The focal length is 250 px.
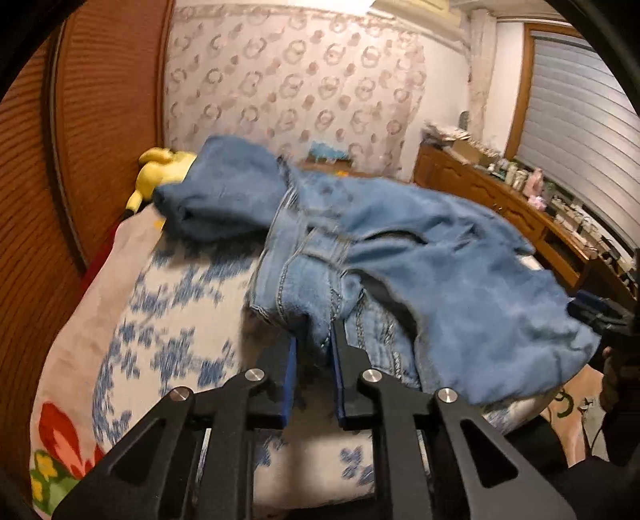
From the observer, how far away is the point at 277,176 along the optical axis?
31.6 cm

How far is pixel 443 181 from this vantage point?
1660mm

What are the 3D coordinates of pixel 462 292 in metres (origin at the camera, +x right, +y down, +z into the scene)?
(0.143, 0.023, 0.210)

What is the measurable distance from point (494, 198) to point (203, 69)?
221.0 centimetres

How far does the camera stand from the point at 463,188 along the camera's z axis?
4.811 feet

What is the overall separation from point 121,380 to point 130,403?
1.9 cm

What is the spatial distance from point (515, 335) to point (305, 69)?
200.4 centimetres

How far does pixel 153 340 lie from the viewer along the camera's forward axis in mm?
145

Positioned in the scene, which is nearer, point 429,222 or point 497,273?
point 497,273

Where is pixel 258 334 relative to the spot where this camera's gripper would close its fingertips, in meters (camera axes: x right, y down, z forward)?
(-0.038, 0.010, 0.032)

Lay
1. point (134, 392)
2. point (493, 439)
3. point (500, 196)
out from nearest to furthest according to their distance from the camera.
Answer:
point (493, 439) → point (134, 392) → point (500, 196)

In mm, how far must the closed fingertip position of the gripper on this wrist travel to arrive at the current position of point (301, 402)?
45

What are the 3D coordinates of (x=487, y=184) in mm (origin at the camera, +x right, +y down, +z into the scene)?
(1111, -542, 1243)

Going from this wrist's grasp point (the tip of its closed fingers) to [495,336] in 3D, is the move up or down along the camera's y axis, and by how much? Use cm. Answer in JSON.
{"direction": "down", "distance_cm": 2.3}

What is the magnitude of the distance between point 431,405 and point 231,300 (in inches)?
6.30

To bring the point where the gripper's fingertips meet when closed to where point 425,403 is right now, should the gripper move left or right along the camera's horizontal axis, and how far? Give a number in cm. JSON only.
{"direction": "right", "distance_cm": 3.5}

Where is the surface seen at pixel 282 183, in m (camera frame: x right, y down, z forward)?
(-0.040, -0.108, 0.300)

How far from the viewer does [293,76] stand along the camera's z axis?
4.715ft

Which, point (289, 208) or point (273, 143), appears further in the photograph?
point (273, 143)

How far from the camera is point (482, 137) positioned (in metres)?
1.481

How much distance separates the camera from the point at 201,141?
1629 mm

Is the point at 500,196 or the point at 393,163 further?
the point at 393,163

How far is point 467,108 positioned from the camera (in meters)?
1.561

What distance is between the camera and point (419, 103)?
5.306 ft

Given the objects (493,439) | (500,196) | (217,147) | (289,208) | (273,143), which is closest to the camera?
(493,439)

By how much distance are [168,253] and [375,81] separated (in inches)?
80.31

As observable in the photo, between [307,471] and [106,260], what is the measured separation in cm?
71.2
